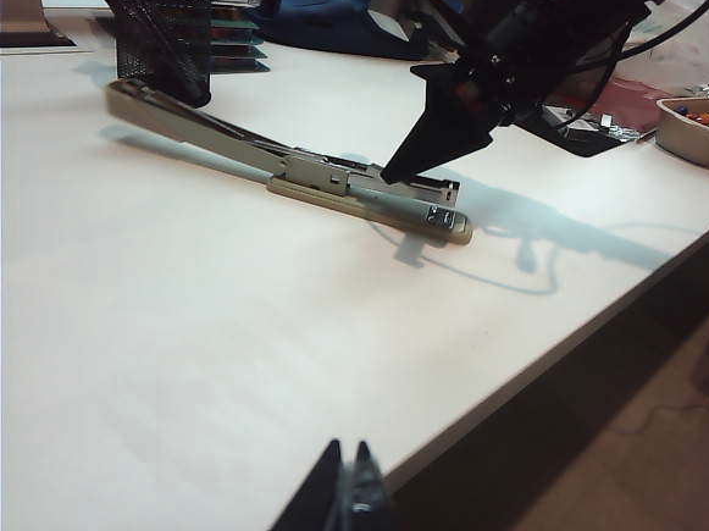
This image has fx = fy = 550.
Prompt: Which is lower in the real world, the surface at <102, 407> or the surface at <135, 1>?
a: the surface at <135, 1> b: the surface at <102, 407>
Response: b

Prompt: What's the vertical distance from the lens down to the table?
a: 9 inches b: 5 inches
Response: a

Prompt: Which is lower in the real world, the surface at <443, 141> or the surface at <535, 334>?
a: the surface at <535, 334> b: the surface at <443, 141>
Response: a

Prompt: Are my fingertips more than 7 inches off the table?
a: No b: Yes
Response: a

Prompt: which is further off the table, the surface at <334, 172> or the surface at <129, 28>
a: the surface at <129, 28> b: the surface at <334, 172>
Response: a

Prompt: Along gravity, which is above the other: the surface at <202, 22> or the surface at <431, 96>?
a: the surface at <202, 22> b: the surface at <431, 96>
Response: b

